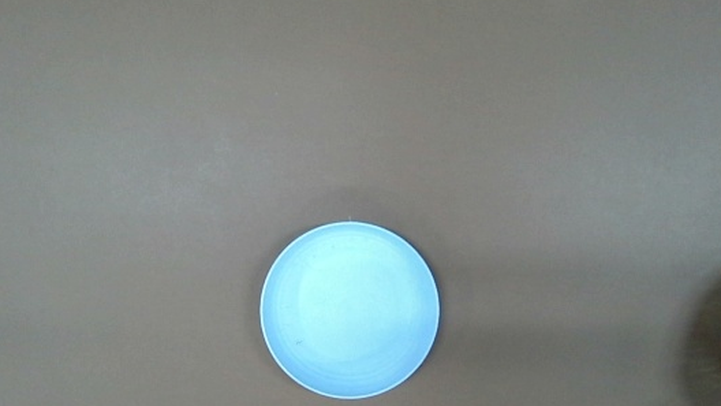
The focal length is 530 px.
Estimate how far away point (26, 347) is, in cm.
61.9
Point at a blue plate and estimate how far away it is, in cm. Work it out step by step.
Position in the image: (351, 309)
Edges: (261, 310), (439, 310)
Size in the image = 439 - 261 = 178 px
Actual size ≈ 19.9 cm
Distance = focal length * actual size / size in the image = 530 * 19.9 / 178 = 59.3 cm
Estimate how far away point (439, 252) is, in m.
0.61
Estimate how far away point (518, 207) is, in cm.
60.6
